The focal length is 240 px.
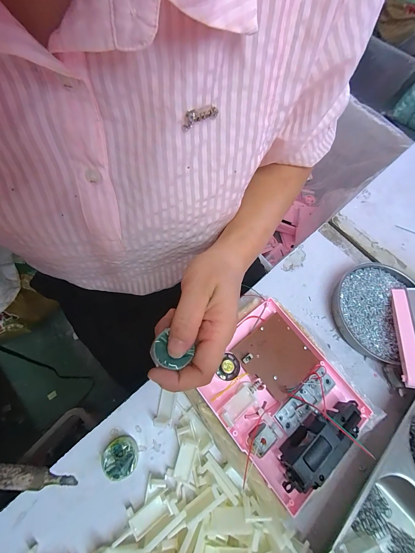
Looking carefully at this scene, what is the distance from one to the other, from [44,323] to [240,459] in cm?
94.5

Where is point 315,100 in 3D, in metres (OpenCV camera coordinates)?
(0.093, -0.152, 0.211)

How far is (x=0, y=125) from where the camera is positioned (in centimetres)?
14.9

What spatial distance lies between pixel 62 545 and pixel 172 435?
0.418 ft

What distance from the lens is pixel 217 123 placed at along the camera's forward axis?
181mm

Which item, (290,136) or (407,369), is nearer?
(290,136)

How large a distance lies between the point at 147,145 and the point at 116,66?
45mm

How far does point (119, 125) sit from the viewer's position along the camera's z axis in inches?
6.82

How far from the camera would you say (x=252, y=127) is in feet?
0.611

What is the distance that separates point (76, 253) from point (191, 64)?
0.583 ft

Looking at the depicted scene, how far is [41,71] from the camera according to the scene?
143 mm

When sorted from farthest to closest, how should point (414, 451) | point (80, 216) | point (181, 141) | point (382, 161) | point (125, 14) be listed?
point (382, 161)
point (414, 451)
point (80, 216)
point (181, 141)
point (125, 14)

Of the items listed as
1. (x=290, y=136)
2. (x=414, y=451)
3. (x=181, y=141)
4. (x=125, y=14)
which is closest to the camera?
(x=125, y=14)

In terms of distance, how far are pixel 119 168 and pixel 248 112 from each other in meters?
0.106

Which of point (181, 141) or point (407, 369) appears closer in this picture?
point (181, 141)

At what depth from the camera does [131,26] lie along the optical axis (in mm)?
117

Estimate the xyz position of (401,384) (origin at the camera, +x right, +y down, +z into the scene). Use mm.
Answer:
(238, 133, 300)

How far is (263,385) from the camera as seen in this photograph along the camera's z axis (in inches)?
10.27

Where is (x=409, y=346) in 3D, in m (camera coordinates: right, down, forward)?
(0.242, 0.084, 0.292)

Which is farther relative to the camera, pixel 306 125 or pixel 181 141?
pixel 306 125

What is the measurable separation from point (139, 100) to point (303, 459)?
31.1cm

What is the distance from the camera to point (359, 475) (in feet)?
0.882

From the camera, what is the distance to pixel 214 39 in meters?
0.140
